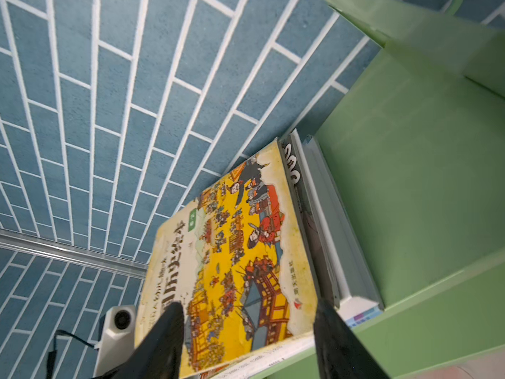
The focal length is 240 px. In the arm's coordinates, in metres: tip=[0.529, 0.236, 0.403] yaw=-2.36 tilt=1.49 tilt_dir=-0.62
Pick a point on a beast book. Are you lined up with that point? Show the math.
Beast book: pixel (230, 260)
Going straight down, the gripper lands at: (431, 363)
Offset right in the image ≈ -0.106 m
Offset up in the image ≈ 0.097 m
Image right, in the arm's axes = (cos(yaw), sin(yaw)) = (cos(-2.36), sin(-2.36)) = (-0.710, -0.704)
Image up, in the arm's axes = (-sin(yaw), cos(yaw)) = (0.704, -0.710)
Move = offset right × image right + offset up × image up = -0.106 × (-0.710, -0.704) + 0.097 × (0.704, -0.710) = (0.144, 0.006) m
Goal = tip + move = (0.529, 0.236) + (0.144, 0.006) = (0.673, 0.242) m
Distance to move = √(0.144² + 0.006²) = 0.144 m
Lined up (within 0.02 m)? 0.144 ≥ 0.02, so no
